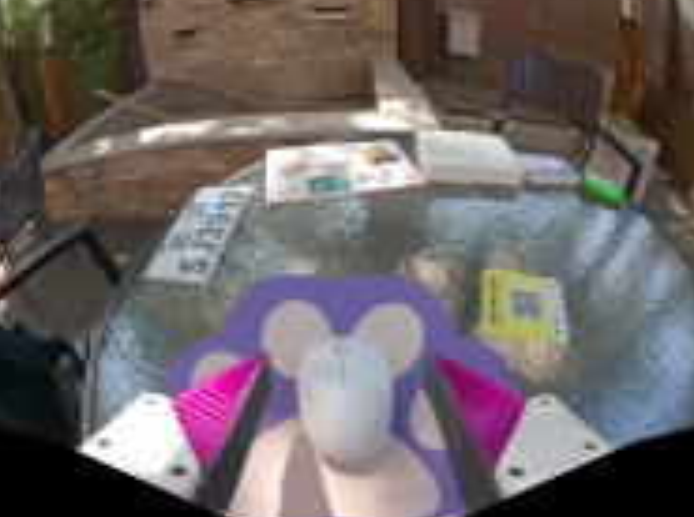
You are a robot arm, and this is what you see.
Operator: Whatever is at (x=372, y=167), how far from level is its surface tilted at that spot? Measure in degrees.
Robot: Around 1 deg.
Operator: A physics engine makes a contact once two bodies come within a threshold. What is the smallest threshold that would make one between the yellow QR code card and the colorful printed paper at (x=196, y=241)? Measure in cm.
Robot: Around 26.0 cm.
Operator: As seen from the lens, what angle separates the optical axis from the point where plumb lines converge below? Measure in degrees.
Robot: Around 46 deg.
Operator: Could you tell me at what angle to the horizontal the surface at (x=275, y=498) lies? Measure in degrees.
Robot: Around 1 deg.
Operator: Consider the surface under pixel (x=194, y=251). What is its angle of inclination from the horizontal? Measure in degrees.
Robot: Around 1 deg.
